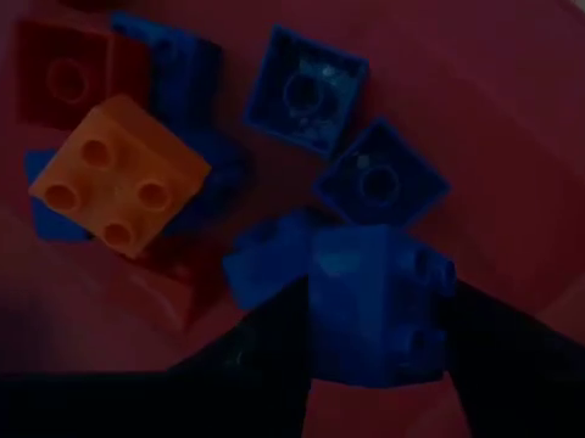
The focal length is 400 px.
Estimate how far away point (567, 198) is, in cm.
14.2
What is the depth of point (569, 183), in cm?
14.1
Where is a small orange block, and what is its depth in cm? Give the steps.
Location: (122, 177)
Endpoints: (82, 225), (164, 127)
Size in pixels = sqrt((164 - 82)**2 + (225 - 127)**2) = 128 px
Actual size ~ 3.5 cm
Distance = focal length * actual size / size in pixels = 400 * 3.5 / 128 = 10.9 cm
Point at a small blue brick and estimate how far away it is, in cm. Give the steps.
Location: (311, 74)
Endpoints: (285, 141), (323, 45)
Size in pixels = sqrt((323 - 285)**2 + (141 - 45)**2) = 103 px
Actual size ~ 3.1 cm
Distance = focal length * actual size / size in pixels = 400 * 3.1 / 103 = 12.0 cm
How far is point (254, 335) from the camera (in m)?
0.069
